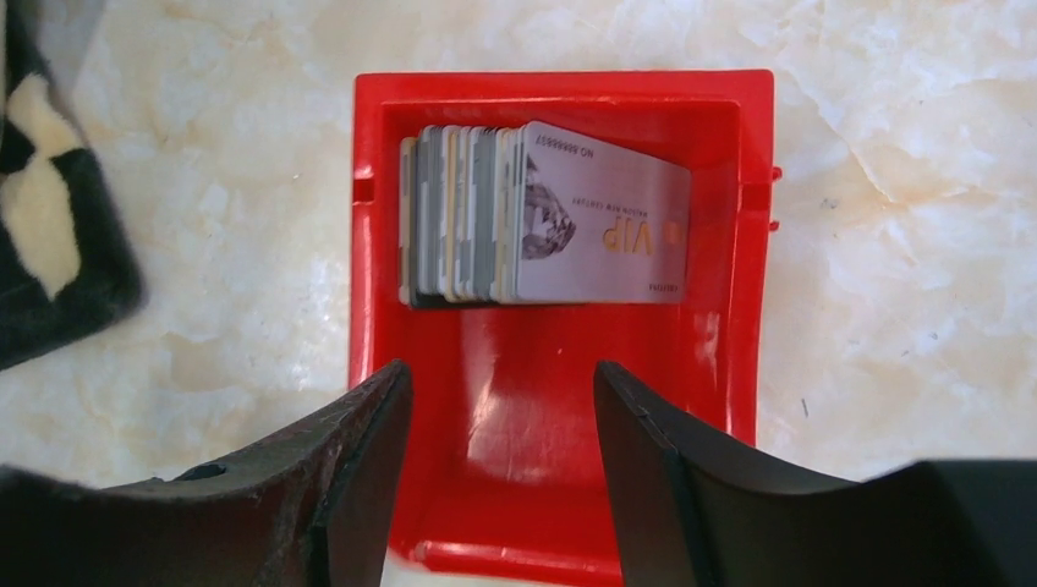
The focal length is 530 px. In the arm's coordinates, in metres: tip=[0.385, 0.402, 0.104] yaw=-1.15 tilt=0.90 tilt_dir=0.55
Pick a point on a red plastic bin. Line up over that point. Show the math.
Red plastic bin: at (501, 500)
Where the gripper would land: (536, 348)
Offset right in the picture ≈ -0.014 m
Offset up in the picture ≈ -0.064 m
Picture right, in the arm's axes = (cos(yaw), sin(yaw)) = (cos(-1.15), sin(-1.15)) = (0.408, -0.913)
Picture up, in the arm's axes = (-sin(yaw), cos(yaw)) = (0.913, 0.408)
Move = offset right × picture right + offset up × picture up = -0.014 × (0.408, -0.913) + (-0.064) × (0.913, 0.408) = (-0.064, -0.013) m
Target = tip + move = (0.385, 0.402) + (-0.064, -0.013) = (0.321, 0.389) m
Length of the move = √((-0.064)² + (-0.013)²) = 0.065 m
Lined up before the move (within 0.02 m)? 0.065 ≥ 0.02, so no
